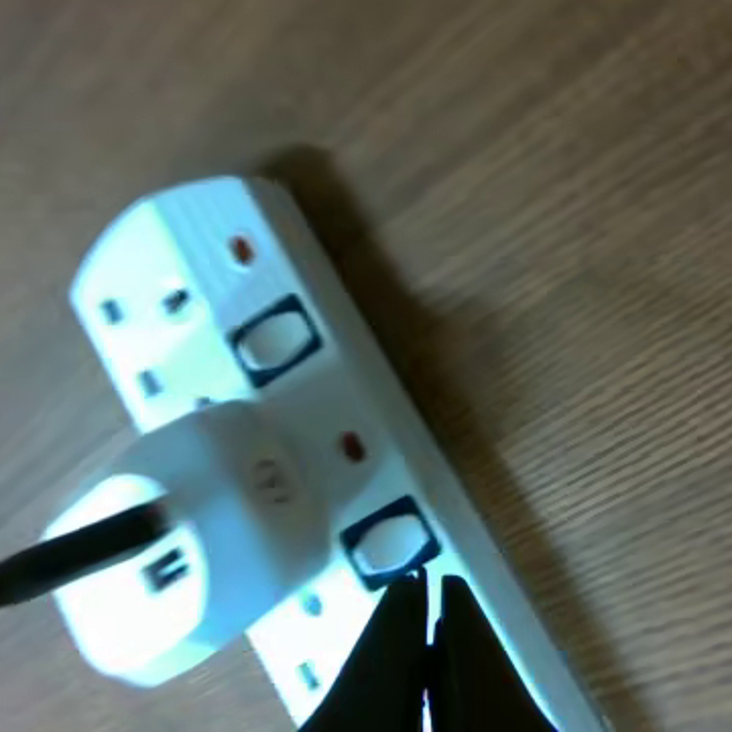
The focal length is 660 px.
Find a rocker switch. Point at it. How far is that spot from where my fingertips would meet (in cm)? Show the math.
Where the fingertips would meet: pixel (429, 606), depth: about 9.5 cm
Rocker switch: pixel (383, 539), depth: about 15.0 cm
Ahead = object depth - fingertip depth = 15.0 - 9.5 = 5.5 cm
Right of the fingertips: about -1.1 cm
Down from the fingertips: about 0.5 cm
Distance = sqrt(ahead^2 + right^2 + down^2) = sqrt(5.5^2 + (-1.1)^2 + 0.5^2) = 5.6 cm
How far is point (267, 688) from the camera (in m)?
0.206
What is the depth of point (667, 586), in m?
0.144
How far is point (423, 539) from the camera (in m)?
0.148
